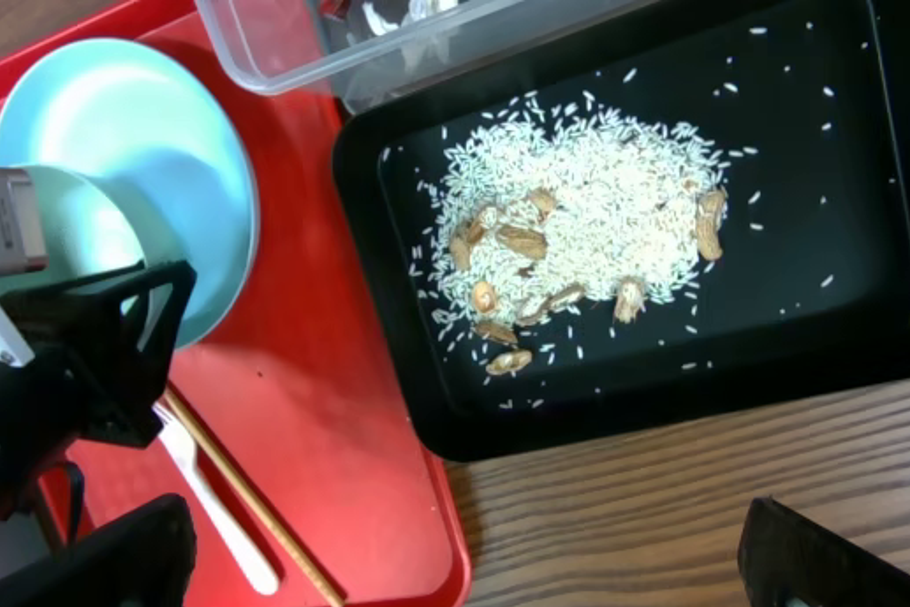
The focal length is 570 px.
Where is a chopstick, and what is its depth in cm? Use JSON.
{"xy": [180, 410], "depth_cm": 37.5}
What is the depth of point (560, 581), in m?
0.349
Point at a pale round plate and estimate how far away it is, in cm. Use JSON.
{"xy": [113, 117], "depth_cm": 34.4}
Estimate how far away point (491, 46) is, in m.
0.243
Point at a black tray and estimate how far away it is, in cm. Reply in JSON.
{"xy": [903, 319], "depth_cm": 27.9}
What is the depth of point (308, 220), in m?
0.335
